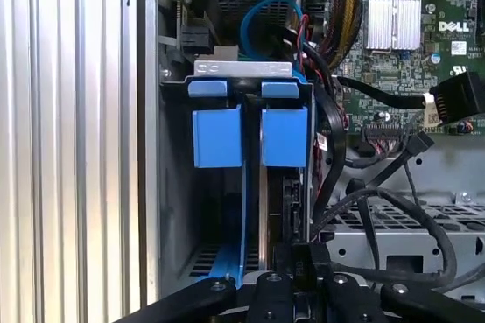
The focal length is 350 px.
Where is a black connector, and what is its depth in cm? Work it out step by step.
Pixel: (459, 94)
Edge pixels: (452, 77), (467, 117)
Size in pixels = √((467 − 452)² + (117 − 77)²) = 43 px
Physical size ≈ 1.4 cm
Distance = focal length × physical size / size in pixels = 350 × 1.4 / 43 = 11.4 cm
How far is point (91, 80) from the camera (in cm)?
30.8
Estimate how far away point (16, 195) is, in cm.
31.0
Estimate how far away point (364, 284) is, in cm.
11.4
